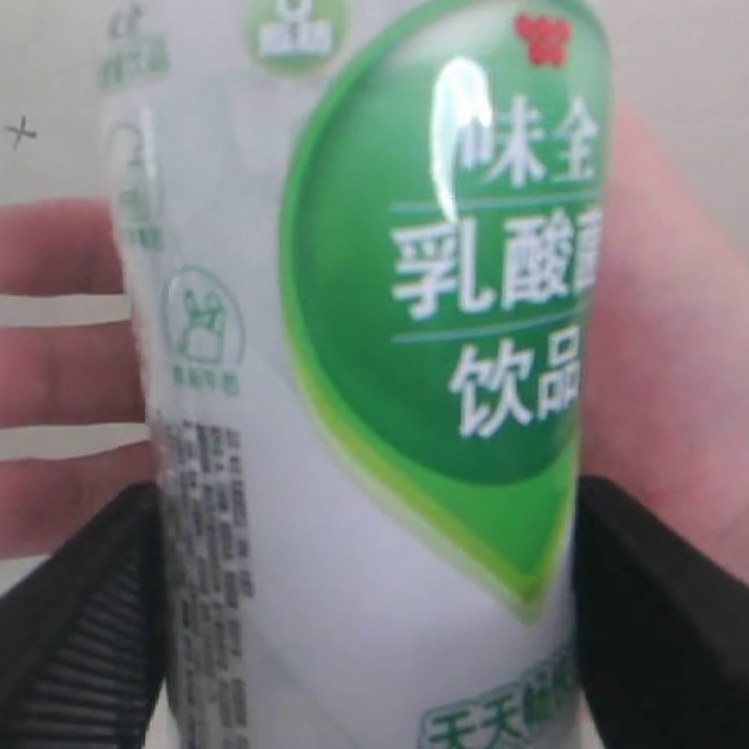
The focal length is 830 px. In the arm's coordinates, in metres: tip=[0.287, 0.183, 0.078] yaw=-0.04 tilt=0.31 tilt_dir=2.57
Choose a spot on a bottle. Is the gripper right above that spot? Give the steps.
Bottle: at (378, 361)
Going straight down, the gripper lands at: (369, 545)
Offset right in the picture ≈ 0.008 m
Offset up in the picture ≈ 0.035 m
Picture right, in the arm's axes = (cos(yaw), sin(yaw)) = (cos(-0.04), sin(-0.04)) = (0.999, -0.040)
Picture up, in the arm's axes = (-sin(yaw), cos(yaw)) = (0.040, 0.999)
Move = offset right × picture right + offset up × picture up = 0.008 × (0.999, -0.040) + 0.035 × (0.040, 0.999) = (0.009, 0.035) m
Goal = tip + move = (0.287, 0.183) + (0.009, 0.035) = (0.296, 0.218) m
Distance to move = √(0.009² + 0.035²) = 0.036 m
Lined up (within 0.02 m)? 0.036 ≥ 0.02, so no
